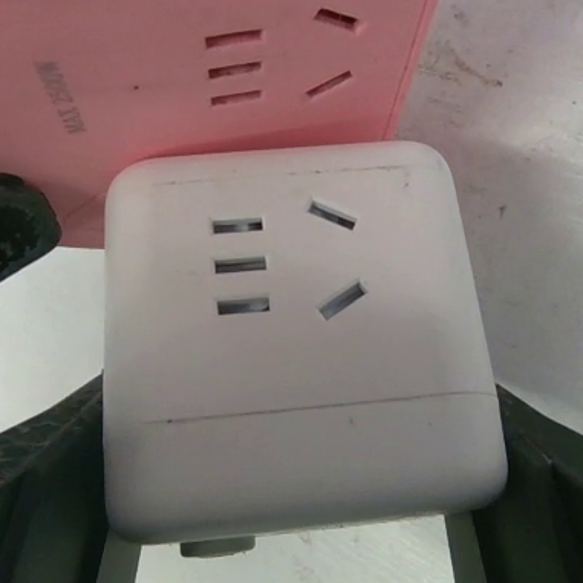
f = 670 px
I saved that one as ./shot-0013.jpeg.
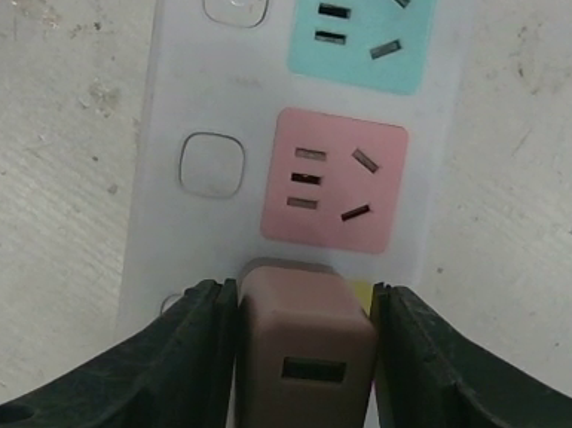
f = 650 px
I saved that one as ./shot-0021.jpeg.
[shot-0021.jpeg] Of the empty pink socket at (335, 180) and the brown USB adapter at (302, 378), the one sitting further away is the empty pink socket.
